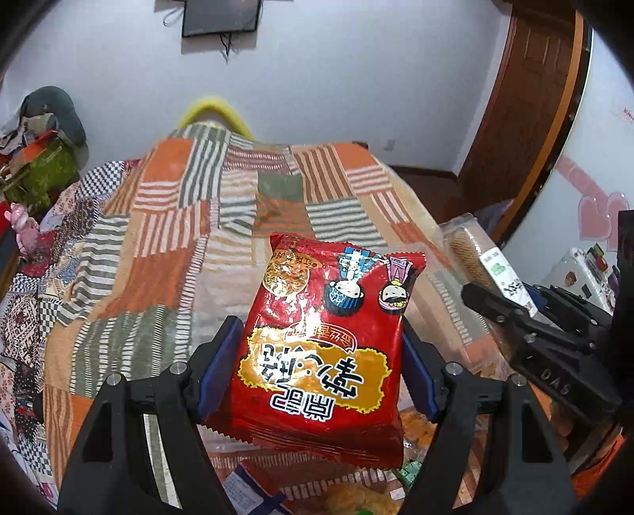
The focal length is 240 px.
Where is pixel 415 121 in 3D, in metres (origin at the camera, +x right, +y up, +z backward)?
(0.737, 1.026, -1.550)

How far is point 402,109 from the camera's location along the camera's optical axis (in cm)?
145.5

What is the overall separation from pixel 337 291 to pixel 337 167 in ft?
1.852

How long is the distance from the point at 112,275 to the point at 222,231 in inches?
9.77

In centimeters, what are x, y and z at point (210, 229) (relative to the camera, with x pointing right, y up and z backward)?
(-20.2, 4.9, -42.2)

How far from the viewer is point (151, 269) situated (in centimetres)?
36.8

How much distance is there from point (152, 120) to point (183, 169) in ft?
3.230

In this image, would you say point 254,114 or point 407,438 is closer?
point 407,438

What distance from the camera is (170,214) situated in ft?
1.466

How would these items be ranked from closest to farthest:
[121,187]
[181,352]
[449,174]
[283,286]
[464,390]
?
[464,390] → [283,286] → [181,352] → [121,187] → [449,174]

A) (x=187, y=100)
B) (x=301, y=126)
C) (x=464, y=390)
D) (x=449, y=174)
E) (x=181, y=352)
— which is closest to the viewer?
(x=464, y=390)

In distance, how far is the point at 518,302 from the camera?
0.119 meters

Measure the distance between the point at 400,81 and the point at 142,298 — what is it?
1785mm

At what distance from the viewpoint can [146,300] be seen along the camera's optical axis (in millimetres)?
264

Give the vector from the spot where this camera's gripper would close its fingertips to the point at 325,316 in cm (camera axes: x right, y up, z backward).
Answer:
(0.4, 0.8, 2.5)

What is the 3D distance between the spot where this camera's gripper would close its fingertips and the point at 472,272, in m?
0.112

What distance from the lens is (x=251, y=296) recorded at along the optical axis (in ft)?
0.959

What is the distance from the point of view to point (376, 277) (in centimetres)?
11.6

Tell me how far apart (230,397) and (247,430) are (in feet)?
0.053

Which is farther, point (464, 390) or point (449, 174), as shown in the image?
point (449, 174)

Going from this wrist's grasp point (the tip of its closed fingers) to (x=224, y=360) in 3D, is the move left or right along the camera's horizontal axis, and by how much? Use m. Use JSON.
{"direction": "left", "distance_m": 0.037}

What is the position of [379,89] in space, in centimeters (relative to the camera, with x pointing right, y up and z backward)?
(40.0, 110.4, -129.9)

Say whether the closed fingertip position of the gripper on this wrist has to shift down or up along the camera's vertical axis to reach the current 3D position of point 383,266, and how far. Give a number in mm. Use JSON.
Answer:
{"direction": "up", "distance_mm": 30}

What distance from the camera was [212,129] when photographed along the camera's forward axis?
63.3 centimetres

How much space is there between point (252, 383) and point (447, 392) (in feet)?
0.247

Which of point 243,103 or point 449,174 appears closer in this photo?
point 243,103

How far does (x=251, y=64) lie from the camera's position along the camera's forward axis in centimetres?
99.4
